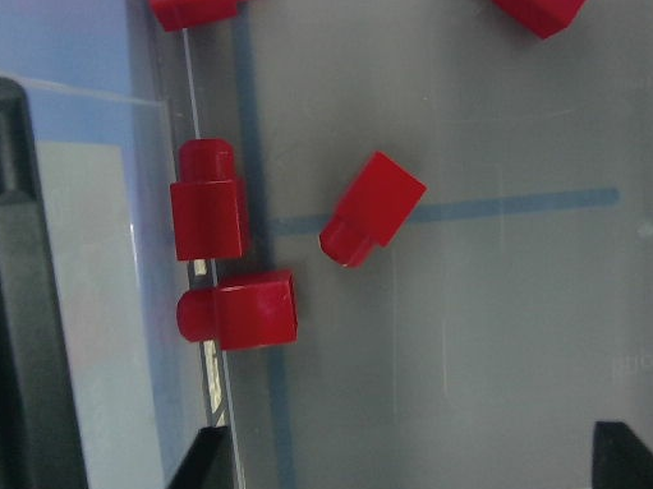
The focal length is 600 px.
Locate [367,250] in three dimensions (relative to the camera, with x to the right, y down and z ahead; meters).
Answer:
(0.020, 0.003, 0.291)

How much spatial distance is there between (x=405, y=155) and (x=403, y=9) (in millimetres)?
75

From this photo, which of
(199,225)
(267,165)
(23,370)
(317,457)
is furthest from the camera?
(317,457)

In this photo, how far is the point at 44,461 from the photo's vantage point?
152mm

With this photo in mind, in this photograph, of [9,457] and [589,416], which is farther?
[589,416]

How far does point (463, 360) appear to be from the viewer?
33.1 cm

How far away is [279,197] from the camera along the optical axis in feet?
1.03

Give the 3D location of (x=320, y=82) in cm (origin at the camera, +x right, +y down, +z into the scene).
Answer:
(-0.3, -8.3, 30.5)

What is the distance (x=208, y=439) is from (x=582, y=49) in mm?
287

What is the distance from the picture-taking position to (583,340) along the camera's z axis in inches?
13.31

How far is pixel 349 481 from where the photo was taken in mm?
339

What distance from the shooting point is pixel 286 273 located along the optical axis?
0.31m

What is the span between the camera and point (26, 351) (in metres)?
0.15

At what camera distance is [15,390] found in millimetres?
148

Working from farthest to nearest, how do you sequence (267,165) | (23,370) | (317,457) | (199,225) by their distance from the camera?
(317,457) > (267,165) > (199,225) > (23,370)

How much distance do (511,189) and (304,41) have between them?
13.6 centimetres

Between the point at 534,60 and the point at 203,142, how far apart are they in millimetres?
179

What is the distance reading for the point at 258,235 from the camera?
0.32m

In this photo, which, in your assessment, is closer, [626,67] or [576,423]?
[626,67]

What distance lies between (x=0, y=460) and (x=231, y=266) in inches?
7.14

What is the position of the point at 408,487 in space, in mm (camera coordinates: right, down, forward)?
(47, 138, 342)

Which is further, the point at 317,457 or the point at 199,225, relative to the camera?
the point at 317,457
